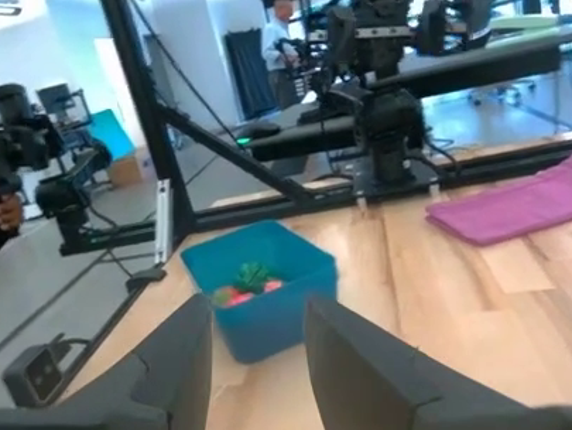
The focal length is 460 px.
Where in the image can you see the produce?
(246, 286)

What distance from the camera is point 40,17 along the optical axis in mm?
4373

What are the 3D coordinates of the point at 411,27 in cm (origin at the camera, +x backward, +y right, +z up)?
(-53.9, 13.7, 20.9)

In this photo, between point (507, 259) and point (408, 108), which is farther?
point (408, 108)

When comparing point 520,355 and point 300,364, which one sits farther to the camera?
point 300,364

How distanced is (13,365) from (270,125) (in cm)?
92.0

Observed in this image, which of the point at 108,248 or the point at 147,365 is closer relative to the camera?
the point at 147,365

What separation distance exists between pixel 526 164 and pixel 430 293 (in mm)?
353

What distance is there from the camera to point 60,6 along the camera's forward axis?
4.466 m

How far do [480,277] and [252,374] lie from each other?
0.808ft

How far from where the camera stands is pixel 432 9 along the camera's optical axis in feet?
1.702

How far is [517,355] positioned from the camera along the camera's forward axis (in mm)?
369

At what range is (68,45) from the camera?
14.866 feet

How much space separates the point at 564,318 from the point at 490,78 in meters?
0.724

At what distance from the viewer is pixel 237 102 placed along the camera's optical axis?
4791 millimetres

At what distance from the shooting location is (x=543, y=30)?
0.984 meters

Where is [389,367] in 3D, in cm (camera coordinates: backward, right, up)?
(-7.1, 1.5, -2.3)

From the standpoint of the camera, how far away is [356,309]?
0.472 m

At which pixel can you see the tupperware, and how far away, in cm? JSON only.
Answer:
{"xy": [267, 311], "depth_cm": 40.9}
